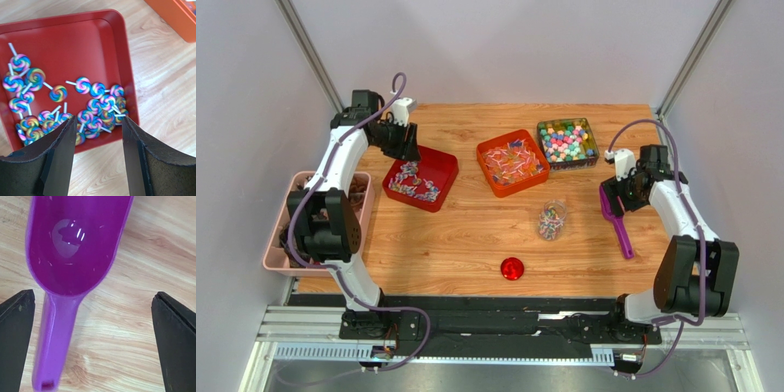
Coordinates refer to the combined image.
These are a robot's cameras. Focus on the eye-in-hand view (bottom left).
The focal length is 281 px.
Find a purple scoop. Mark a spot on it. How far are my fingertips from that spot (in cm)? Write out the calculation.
Where the fingertips would meet: pixel (91, 297), depth ≈ 14.9 cm
Purple scoop: pixel (85, 207), depth ≈ 18.5 cm
Forward = object depth − fingertip depth = 18.5 − 14.9 = 3.6 cm
Right of the fingertips ≈ -0.4 cm
Down from the fingertips ≈ -5.5 cm
Total distance = √(forward² + right² + down²) = √(3.6² + (-0.4)² + (-5.5)²) = 6.6 cm
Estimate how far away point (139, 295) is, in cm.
24.2
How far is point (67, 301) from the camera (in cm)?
21.3
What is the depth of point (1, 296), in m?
0.23
